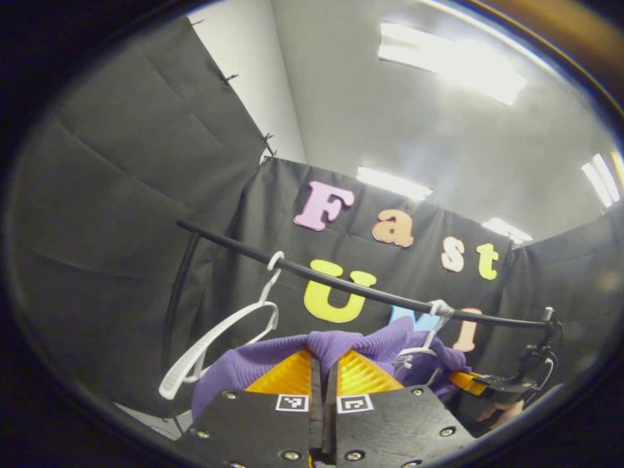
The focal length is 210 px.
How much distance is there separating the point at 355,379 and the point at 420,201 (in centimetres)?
134.0

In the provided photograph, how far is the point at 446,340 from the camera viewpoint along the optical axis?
0.78m

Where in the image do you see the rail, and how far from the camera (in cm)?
[357,289], 29.8 cm

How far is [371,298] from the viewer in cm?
29.5

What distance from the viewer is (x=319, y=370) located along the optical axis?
90 mm

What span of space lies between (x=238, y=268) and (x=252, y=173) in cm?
68.3

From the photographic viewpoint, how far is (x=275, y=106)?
62.94 inches

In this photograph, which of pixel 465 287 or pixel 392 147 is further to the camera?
pixel 392 147

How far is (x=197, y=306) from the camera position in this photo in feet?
2.81

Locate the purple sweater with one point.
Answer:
(357,341)

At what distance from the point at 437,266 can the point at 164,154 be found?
1.47 m

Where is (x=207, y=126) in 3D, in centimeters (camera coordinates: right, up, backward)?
(-52.3, 60.7, -80.6)

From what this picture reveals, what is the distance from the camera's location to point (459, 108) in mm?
1290

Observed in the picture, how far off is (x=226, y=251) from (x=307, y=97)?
2.15 m

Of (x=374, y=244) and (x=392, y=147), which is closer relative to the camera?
(x=374, y=244)

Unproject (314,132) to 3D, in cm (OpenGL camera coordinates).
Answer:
(2.1, 159.2, -256.9)

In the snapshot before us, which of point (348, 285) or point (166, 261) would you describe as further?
point (166, 261)

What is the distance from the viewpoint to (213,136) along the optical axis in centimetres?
87.1

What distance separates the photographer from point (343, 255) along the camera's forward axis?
1027 millimetres
